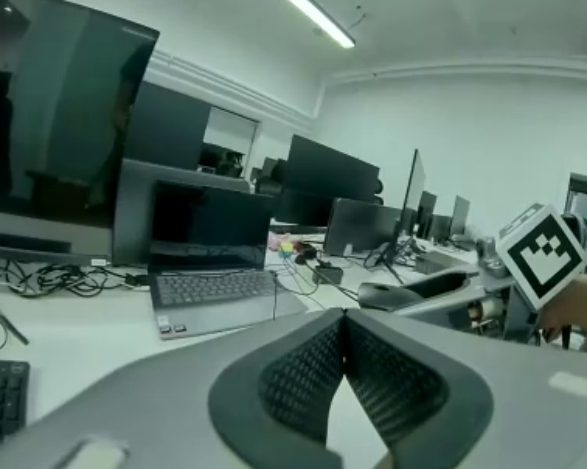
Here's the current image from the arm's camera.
the spot at x=275, y=185 camera distance (metres) = 1.66
3D distance between the spot at x=452, y=56 and the spot at x=270, y=28 (metres) = 2.62
the spot at x=270, y=28 observed depth (metres) = 2.68
